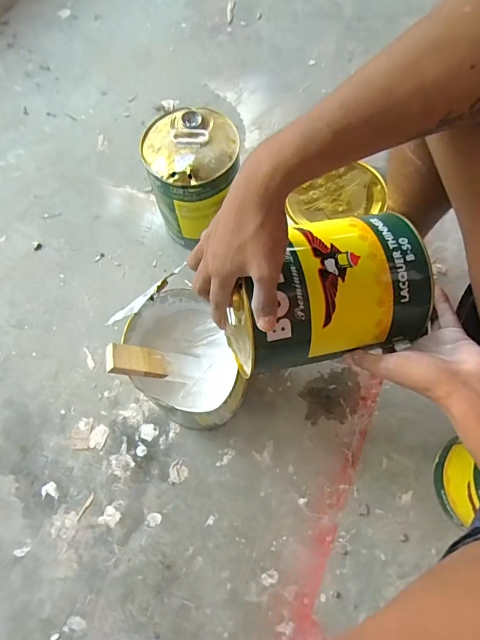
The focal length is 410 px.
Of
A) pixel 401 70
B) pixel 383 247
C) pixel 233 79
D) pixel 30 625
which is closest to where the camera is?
pixel 401 70

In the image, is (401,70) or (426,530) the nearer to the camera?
(401,70)

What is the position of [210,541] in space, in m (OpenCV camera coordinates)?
(-0.046, 0.347, 0.651)

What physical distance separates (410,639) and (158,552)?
485 millimetres

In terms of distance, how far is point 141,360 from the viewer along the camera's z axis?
0.539m

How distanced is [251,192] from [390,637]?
0.324m

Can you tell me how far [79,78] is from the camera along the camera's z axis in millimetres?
1056

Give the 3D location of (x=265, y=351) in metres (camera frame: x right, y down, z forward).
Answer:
(0.027, 0.034, 0.441)

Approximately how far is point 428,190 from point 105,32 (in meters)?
1.070

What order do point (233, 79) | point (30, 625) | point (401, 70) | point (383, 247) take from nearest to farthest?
point (401, 70), point (383, 247), point (30, 625), point (233, 79)

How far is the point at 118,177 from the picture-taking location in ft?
3.043

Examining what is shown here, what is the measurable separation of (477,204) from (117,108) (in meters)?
0.924

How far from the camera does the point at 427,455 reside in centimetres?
67.8

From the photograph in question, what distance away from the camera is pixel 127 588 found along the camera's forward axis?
0.633 m

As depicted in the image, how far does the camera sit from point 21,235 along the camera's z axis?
877 millimetres

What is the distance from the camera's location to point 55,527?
0.668 metres

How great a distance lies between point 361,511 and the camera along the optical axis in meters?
0.656

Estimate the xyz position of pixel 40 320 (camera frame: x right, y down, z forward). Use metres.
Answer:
(-0.386, 0.001, 0.801)

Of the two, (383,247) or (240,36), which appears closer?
(383,247)

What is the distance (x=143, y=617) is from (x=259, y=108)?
1.030m

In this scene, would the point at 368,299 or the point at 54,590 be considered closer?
the point at 368,299

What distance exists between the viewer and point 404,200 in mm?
522

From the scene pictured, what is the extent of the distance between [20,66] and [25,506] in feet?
3.505
